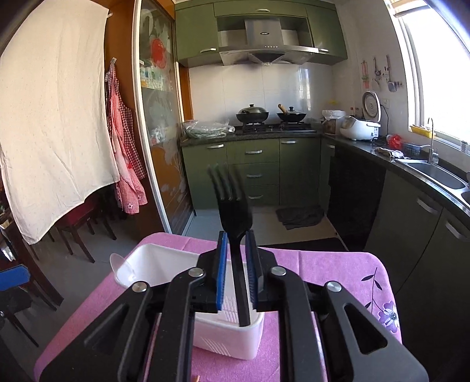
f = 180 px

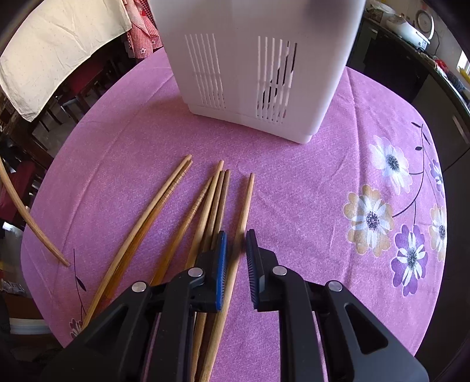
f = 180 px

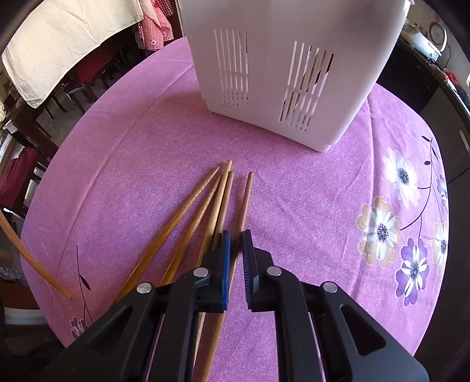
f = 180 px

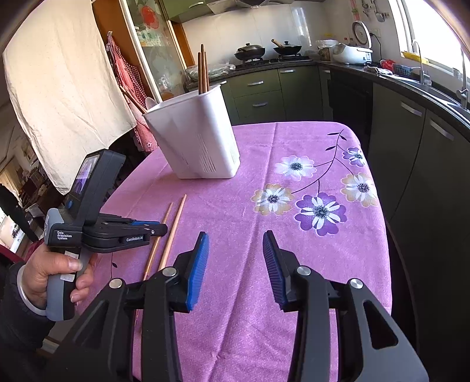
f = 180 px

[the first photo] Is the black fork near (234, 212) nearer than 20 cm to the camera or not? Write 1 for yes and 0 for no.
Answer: 1
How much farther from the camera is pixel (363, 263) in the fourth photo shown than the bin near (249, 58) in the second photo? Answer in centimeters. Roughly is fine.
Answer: 6 cm
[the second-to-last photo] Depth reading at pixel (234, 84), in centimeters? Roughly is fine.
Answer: Roughly 13 cm
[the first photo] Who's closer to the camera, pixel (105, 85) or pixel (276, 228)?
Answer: Pixel (105, 85)
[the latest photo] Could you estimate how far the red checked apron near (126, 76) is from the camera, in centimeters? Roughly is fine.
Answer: Roughly 92 cm
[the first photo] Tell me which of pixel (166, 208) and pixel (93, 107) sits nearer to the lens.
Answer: Pixel (93, 107)
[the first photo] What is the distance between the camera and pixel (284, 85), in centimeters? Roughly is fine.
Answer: Roughly 177 cm
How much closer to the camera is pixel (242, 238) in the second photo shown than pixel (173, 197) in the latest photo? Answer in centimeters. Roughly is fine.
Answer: 21 cm
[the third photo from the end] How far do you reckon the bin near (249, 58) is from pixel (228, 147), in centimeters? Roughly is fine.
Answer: Roughly 8 cm
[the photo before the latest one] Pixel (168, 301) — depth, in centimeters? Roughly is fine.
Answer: Roughly 6 cm
